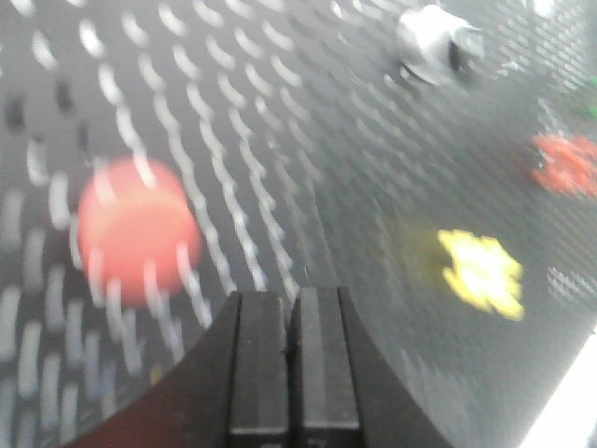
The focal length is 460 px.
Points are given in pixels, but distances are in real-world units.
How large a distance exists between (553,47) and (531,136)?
9.8 cm

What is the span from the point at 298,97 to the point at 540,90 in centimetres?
31.2

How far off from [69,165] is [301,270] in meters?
0.132

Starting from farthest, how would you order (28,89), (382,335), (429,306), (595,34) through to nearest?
(595,34), (429,306), (382,335), (28,89)

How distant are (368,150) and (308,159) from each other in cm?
5.0

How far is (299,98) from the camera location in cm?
24.0

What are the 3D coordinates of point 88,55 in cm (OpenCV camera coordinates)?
(-7.3, -5.5, 17.0)

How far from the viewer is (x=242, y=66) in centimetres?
21.2

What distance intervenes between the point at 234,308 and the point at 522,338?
0.448 metres

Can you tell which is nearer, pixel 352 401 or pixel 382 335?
pixel 352 401

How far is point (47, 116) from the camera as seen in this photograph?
0.163 meters

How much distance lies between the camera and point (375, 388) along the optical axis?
7.6 cm

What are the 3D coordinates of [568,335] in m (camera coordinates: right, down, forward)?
(0.333, 0.156, 0.552)

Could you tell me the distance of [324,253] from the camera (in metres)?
0.265

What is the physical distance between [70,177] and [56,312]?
0.052 metres

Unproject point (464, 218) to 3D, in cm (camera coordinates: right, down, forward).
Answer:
(14.0, 1.2, 36.8)

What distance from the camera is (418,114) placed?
0.312m

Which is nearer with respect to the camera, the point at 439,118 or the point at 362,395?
the point at 362,395

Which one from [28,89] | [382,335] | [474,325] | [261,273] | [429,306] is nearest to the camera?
[28,89]

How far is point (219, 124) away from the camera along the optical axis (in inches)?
8.32

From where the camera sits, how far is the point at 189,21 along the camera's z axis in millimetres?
194

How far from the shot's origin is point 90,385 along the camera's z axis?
0.189m

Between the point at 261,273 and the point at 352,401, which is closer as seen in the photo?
the point at 352,401
